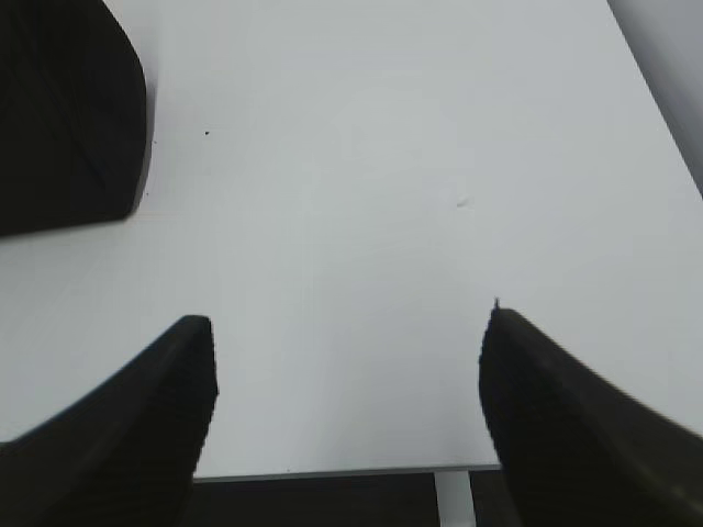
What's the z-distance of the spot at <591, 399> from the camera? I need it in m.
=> It's 0.083 m away.
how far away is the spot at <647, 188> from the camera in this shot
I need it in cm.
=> I'd say 39.9 cm.
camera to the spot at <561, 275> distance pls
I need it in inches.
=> That's 14.3 in.
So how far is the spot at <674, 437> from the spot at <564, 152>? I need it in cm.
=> Around 38.1 cm.
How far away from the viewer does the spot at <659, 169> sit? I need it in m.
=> Estimated at 0.408 m.
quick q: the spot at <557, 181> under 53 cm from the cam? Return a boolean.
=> true
